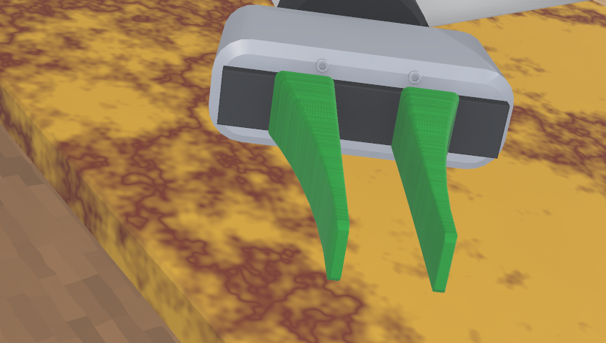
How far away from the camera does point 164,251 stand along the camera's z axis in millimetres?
445

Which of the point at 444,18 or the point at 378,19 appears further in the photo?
the point at 444,18

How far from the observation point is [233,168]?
0.523 metres

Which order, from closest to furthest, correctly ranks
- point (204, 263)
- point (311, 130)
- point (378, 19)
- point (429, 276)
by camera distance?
point (429, 276) < point (311, 130) < point (378, 19) < point (204, 263)

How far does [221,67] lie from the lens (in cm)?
33.1

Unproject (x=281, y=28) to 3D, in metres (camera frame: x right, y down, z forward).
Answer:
(-0.008, -0.055, 0.350)

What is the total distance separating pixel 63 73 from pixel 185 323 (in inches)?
8.77

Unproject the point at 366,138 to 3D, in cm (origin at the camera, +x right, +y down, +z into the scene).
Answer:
(2.4, -1.2, 33.4)

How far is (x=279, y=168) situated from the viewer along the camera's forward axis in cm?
53.5

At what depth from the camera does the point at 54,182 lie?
51.5cm

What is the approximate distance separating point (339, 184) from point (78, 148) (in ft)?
0.955

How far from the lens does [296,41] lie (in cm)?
33.5

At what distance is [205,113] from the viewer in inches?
22.54

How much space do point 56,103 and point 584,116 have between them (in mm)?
396

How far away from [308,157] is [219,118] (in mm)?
61

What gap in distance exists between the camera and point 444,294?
1.524 feet

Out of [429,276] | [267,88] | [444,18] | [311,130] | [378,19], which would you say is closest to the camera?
[429,276]

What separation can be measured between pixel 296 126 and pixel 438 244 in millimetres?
80

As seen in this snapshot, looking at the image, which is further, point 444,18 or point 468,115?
point 444,18

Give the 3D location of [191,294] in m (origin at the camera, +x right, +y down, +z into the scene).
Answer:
(-0.052, 0.057, 0.422)

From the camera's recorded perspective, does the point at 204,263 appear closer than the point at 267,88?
No

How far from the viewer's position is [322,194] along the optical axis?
25.7cm
